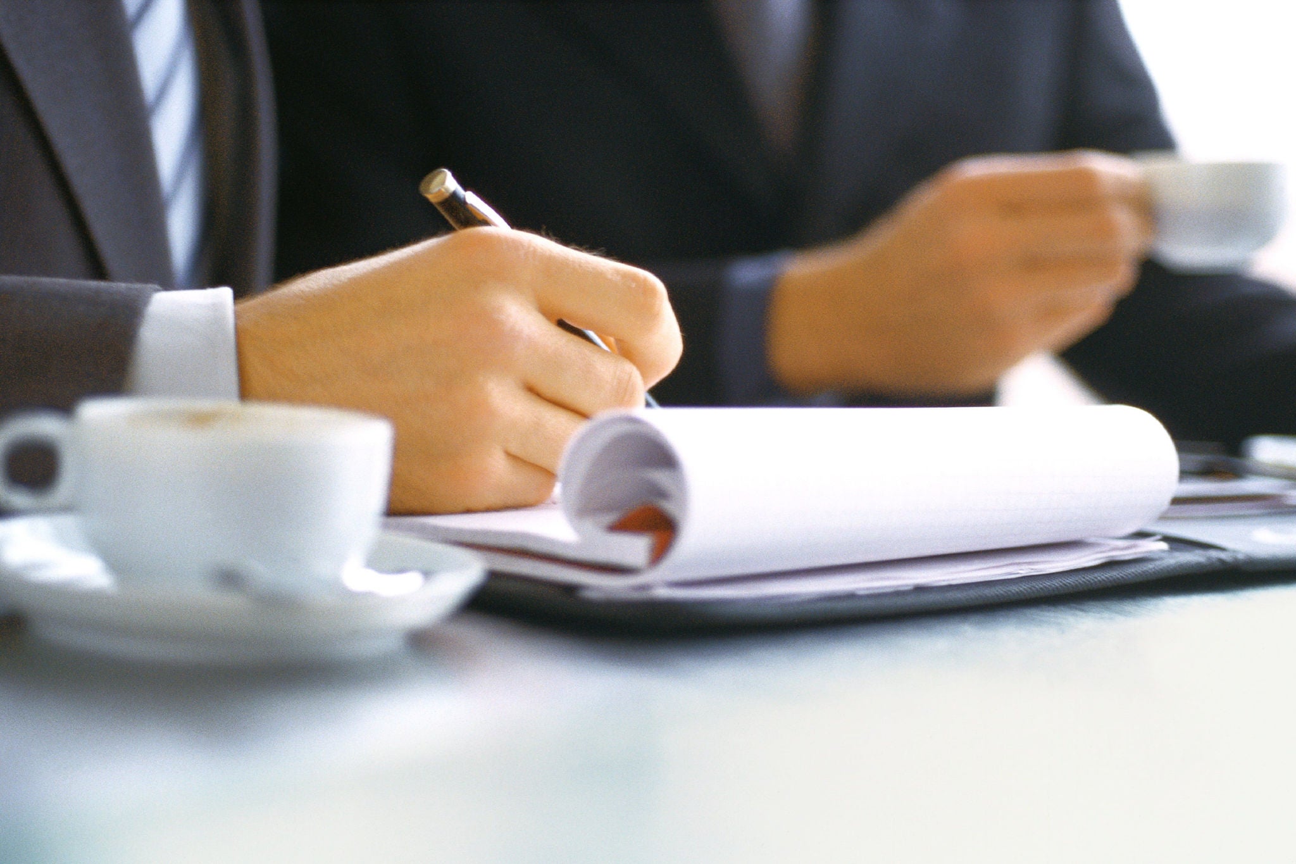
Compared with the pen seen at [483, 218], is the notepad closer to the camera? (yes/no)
Yes.
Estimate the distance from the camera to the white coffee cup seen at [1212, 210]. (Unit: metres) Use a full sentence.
In camera coordinates, the white coffee cup seen at [1212, 210] has a depth of 0.81 metres.
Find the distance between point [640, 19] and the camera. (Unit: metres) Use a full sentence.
The camera is separated from point [640, 19] by 1.11 metres.
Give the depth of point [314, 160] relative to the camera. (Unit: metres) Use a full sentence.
In camera coordinates, point [314, 160] has a depth of 1.09 metres.
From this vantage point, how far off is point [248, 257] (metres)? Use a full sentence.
Point [248, 257] is at a depth of 0.89 metres.
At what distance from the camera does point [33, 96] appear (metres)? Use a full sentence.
As far as I can tell, point [33, 96] is 0.72 metres from the camera.
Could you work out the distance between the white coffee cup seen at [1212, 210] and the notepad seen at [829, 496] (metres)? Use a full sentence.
The distance separating the white coffee cup seen at [1212, 210] and the notepad seen at [829, 496] is roughly 0.43 metres.
